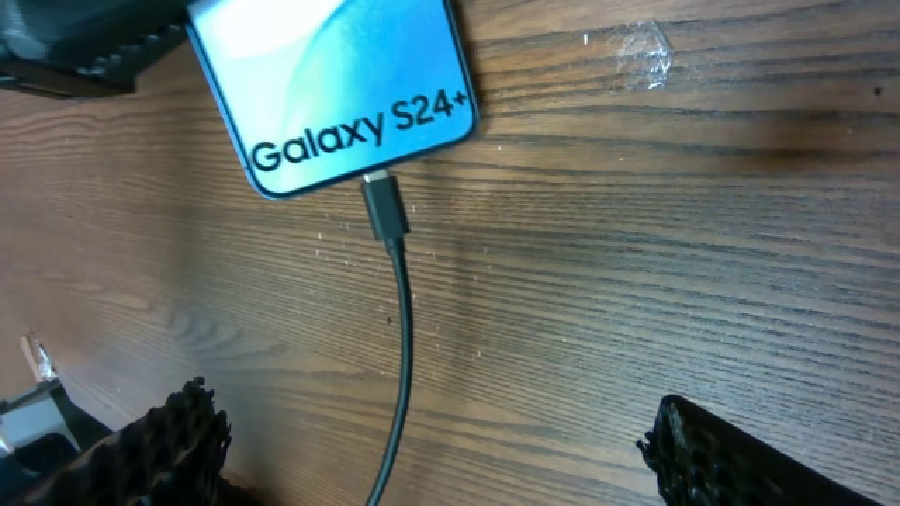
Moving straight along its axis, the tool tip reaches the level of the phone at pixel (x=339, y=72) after 78 mm.
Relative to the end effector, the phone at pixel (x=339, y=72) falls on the left.
